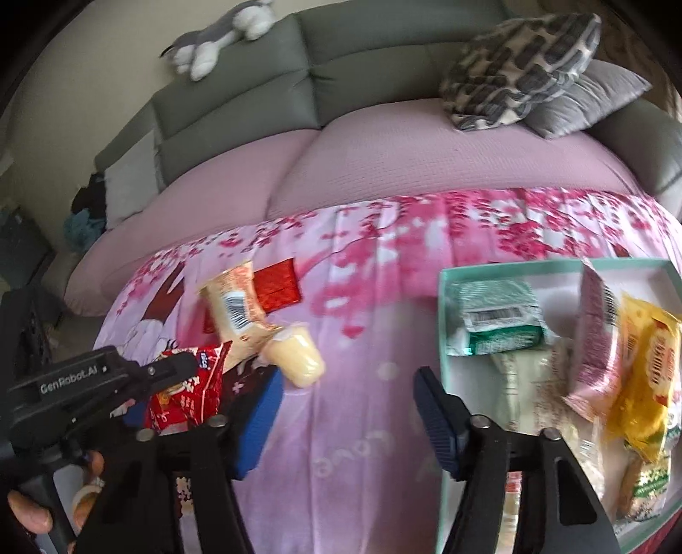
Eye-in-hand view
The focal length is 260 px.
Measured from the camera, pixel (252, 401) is 8.1 centimeters away.
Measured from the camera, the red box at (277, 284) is 25.5 centimeters away.
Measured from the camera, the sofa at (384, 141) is 40.0 centimeters away.
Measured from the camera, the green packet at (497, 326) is 13.6 centimeters away.
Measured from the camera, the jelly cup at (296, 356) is 17.8 centimeters away.
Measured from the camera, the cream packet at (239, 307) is 20.7 centimeters away.
